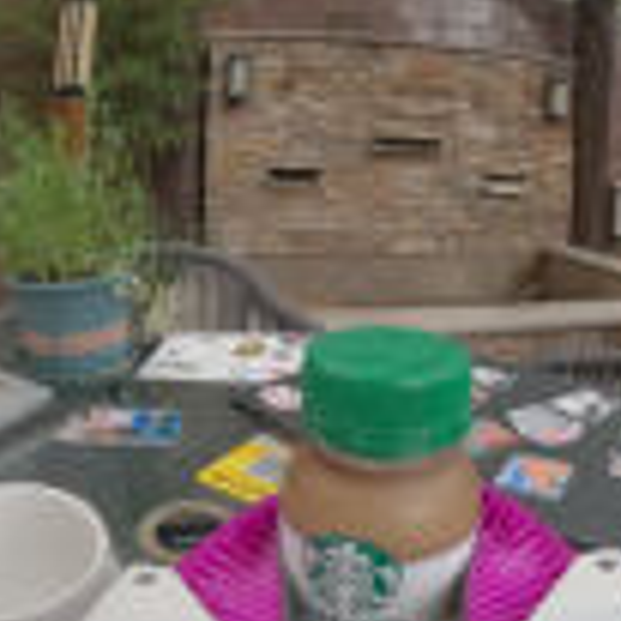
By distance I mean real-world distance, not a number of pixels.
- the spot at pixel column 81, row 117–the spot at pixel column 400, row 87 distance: 228 cm.
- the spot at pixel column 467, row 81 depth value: 360 cm.
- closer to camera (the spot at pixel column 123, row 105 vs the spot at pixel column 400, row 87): The spot at pixel column 123, row 105.
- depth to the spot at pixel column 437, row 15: 352 cm.
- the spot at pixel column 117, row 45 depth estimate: 253 cm.
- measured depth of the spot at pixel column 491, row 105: 366 cm.
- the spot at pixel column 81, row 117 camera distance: 236 cm.
